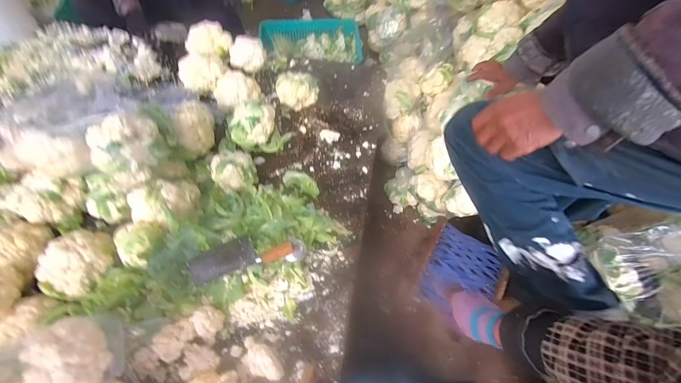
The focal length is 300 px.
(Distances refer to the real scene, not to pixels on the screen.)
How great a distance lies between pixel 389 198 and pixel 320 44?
3.154 ft

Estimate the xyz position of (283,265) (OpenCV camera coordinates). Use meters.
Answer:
(-0.158, 0.204, 0.829)

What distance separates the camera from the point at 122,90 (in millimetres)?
1196

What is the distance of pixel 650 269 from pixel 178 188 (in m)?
1.230

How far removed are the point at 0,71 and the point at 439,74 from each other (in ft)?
5.715

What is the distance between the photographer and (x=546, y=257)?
563 mm

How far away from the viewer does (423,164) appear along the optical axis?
1.169 metres

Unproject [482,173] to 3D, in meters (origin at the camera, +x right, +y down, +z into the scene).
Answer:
(0.284, -0.037, 0.602)

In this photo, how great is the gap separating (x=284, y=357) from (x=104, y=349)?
38.4cm

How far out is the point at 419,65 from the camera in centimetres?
140.8

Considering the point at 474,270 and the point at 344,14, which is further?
the point at 344,14

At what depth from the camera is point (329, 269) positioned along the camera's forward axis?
0.874 metres

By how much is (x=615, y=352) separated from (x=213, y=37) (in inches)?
58.74

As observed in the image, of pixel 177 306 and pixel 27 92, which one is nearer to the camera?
pixel 177 306

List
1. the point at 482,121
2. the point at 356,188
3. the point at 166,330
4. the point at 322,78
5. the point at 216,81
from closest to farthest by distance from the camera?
the point at 482,121 → the point at 166,330 → the point at 356,188 → the point at 216,81 → the point at 322,78

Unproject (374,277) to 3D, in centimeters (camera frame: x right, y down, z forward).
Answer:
(13.5, 34.7, 120.8)

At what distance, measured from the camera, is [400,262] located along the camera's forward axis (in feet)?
4.075

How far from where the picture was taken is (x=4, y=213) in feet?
2.834

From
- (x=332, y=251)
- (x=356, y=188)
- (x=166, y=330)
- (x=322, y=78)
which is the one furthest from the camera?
(x=322, y=78)

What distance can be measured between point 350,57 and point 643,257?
1483mm

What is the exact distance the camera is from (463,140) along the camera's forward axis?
611 mm

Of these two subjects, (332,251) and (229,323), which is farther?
(332,251)

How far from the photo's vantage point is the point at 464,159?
62.1 centimetres
